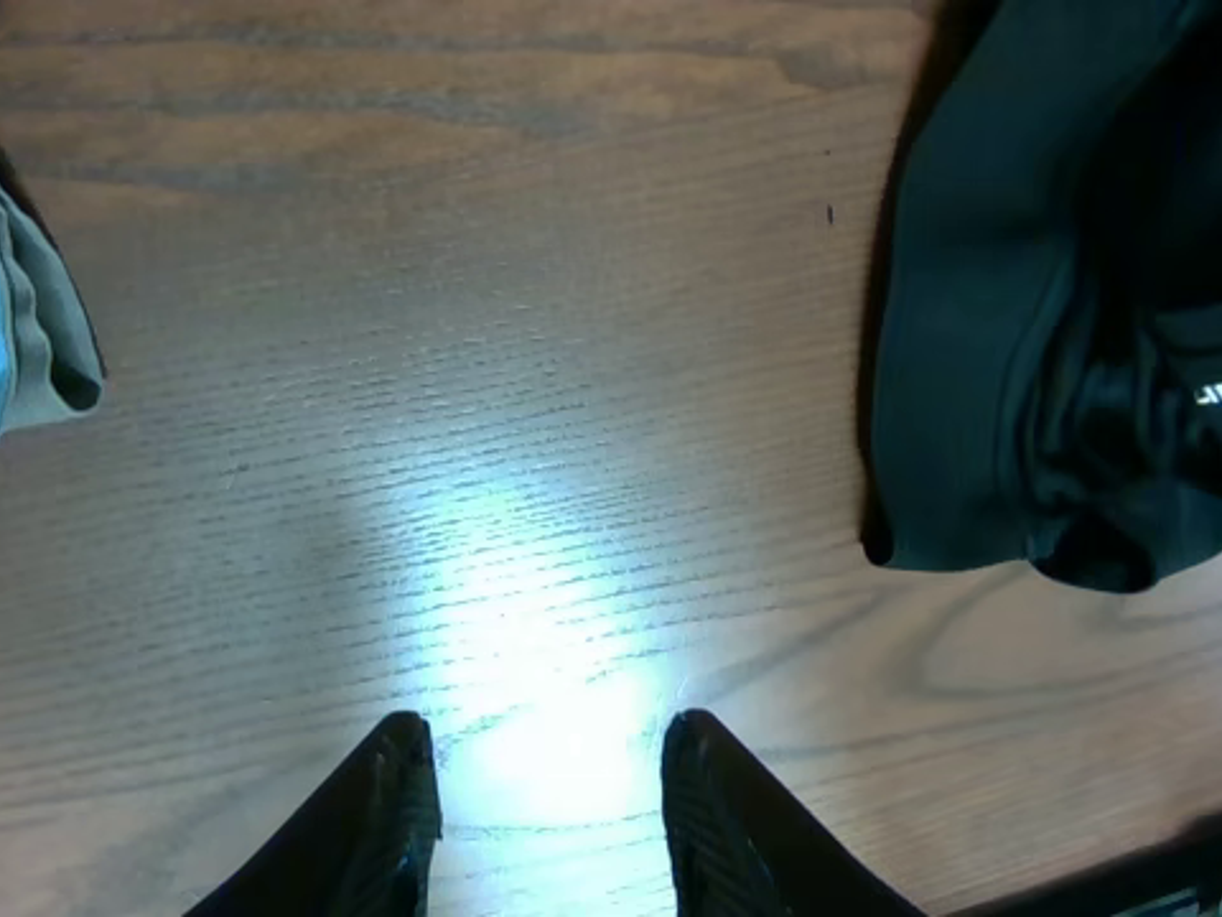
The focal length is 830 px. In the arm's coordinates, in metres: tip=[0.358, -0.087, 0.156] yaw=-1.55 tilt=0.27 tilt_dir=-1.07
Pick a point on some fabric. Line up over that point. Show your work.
Fabric: pixel (1118, 360)
Spot straight below the gripper: (414, 395)
Error right in the picture ≈ 0.226 m
Error up in the picture ≈ 0.009 m
Picture right, in the arm's axes = (cos(yaw), sin(yaw)) = (cos(-1.55), sin(-1.55)) = (0.021, -1.000)
Picture up, in the arm's axes = (-sin(yaw), cos(yaw)) = (1.000, 0.021)
Move = error right × picture right + error up × picture up = 0.226 × (0.021, -1.000) + 0.009 × (1.000, 0.021) = (0.014, -0.226) m
Target = tip + move = (0.358, -0.087) + (0.014, -0.226) = (0.372, -0.313) m
Distance to move = √(0.014² + (-0.226)²) = 0.226 m
Lined up already (within 0.02 m)? 0.226 ≥ 0.02, so no
